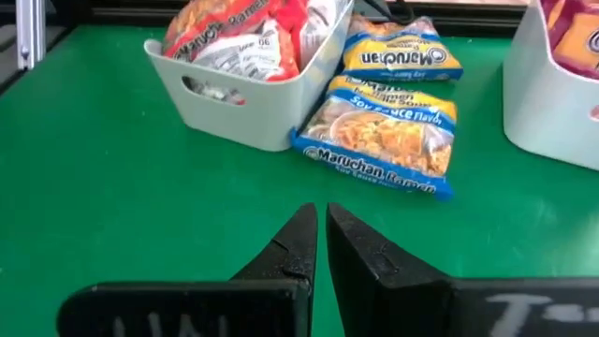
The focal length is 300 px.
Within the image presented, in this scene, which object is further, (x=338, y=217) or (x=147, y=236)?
(x=147, y=236)

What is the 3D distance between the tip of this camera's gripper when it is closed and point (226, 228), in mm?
139

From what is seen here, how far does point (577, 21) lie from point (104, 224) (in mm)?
407

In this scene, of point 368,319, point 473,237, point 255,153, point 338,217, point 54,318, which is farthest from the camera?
point 255,153

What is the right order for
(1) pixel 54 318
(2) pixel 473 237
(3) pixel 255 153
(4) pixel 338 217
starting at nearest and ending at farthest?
(4) pixel 338 217 < (1) pixel 54 318 < (2) pixel 473 237 < (3) pixel 255 153

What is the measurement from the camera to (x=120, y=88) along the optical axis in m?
0.344

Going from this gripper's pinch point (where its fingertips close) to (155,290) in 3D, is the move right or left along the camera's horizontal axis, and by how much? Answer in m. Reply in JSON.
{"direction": "left", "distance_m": 0.027}

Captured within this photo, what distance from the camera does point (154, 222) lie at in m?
0.232

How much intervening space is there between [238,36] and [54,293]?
0.223 metres

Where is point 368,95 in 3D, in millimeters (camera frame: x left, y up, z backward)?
(-64, 67, -281)

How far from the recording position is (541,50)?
0.802 ft

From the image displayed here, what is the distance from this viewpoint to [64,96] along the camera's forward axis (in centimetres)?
33.4

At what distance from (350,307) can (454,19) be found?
1.597ft

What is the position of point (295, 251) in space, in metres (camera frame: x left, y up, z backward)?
(0.001, -0.019, -0.070)

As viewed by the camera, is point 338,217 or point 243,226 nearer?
point 338,217

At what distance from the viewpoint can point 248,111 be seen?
24.6 centimetres

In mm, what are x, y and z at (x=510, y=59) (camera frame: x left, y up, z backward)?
(-239, 123, -341)

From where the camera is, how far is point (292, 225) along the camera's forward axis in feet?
0.283

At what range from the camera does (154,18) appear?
441 millimetres

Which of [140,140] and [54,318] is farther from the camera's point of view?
[140,140]

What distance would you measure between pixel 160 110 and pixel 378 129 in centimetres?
22.2

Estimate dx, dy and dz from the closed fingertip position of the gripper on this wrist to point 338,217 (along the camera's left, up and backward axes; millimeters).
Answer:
(-1, 4, 19)

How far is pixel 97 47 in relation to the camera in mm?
407

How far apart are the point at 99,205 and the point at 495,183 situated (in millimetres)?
327

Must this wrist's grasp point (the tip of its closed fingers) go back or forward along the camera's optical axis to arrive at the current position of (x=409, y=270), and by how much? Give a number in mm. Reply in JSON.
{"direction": "back", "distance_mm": 48}

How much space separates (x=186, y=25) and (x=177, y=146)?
10.5 centimetres

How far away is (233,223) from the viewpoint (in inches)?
9.16
